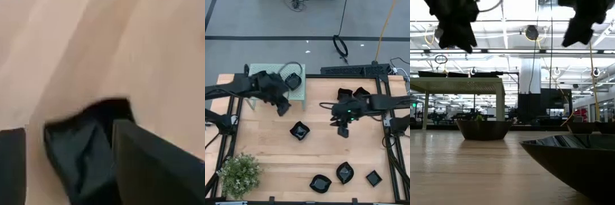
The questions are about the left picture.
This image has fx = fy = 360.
Which of the point at (198, 106) and the point at (106, 176) is the camera farther from?
Options: the point at (198, 106) | the point at (106, 176)
=> the point at (198, 106)
Find the depth of the square plate at pixel (89, 159).
Options: 0.32 meters | 0.66 meters
=> 0.32 meters
Compute the depth of the point at (150, 67) in camera coordinates.
Options: 0.20 meters | 0.10 meters | 0.39 meters | 0.75 meters
=> 0.39 meters
Taking the point at (101, 167) as the closer one, how much farther is the point at (193, 139)?
Options: 0.02 meters | 0.13 meters | 0.03 meters | 0.07 meters
=> 0.07 meters
how far apart the point at (106, 95) and the square plate at pixel (89, 159)
Options: 0.05 meters | 0.03 meters | 0.02 meters | 0.07 meters
=> 0.07 meters
